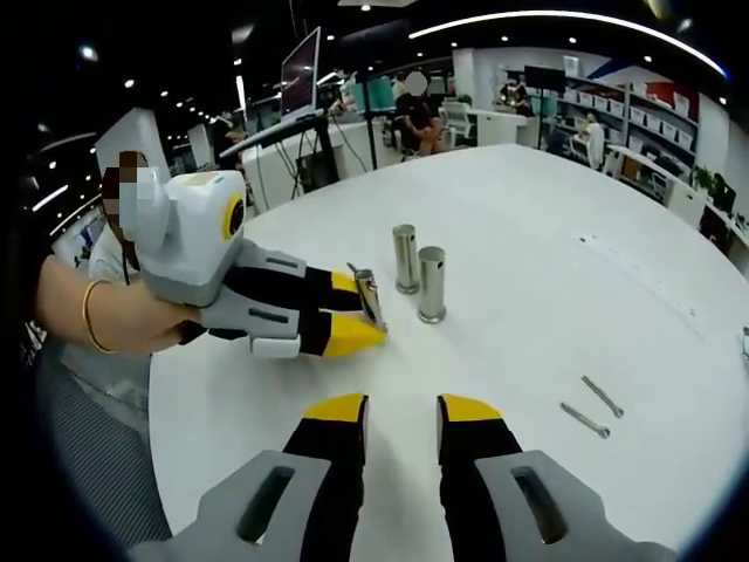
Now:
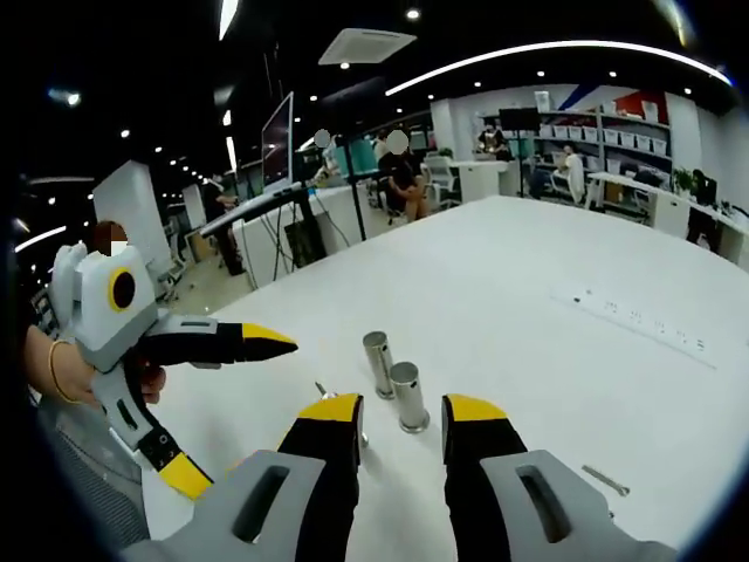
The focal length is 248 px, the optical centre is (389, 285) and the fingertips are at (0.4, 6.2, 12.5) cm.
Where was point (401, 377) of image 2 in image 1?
[429, 256]
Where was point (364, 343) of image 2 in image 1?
[393, 233]
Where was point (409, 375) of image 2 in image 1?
[435, 256]
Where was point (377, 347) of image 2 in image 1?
[405, 235]
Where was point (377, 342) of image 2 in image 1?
[405, 231]
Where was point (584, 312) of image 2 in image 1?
[591, 253]
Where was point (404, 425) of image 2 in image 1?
[422, 315]
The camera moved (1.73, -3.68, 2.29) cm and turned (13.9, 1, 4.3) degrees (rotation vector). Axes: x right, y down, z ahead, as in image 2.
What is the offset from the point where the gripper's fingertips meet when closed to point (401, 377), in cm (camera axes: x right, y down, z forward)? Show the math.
In image 1: (429, 256)
Lens distortion: too large to triangulate
Depth by eye ≈ 14.7 cm
Right of the camera ≈ 0.7 cm
Down from the camera ≈ 5.7 cm
Offset = (right, down, depth) - fingertips = (0.7, 5.7, 14.7) - (0.4, 6.2, 12.5) = (0.3, -0.5, 2.2) cm
Would the fingertips close on that exact spot? no
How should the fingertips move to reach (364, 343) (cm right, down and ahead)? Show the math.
In image 1: (393, 233)
Lens distortion: small
Without the rotation = (393, 233) rotated by (-13.9, -1, -4.3) degrees = (387, 294)
Parallax in y = 294 - 343 = -49 px
Pixels from centre = 294 - 285 = 9 px
Depth = (focal length × move down - pixels from centre × move ahead) / parallax = (248 × (-3.68) - 9 × 2.29) / (-49) = (-912.64 - 20.61) / (-49) = -933.25 / (-49) = 19.0 cm
Right of the camera ≈ -2.0 cm
Down from the camera ≈ 4.6 cm
Offset = (right, down, depth) - fingertips = (-2.0, 4.6, 19.0) - (0.4, 6.2, 12.5) = (-2.4, -1.6, 6.5) cm
Would the fingertips close on that exact spot? no
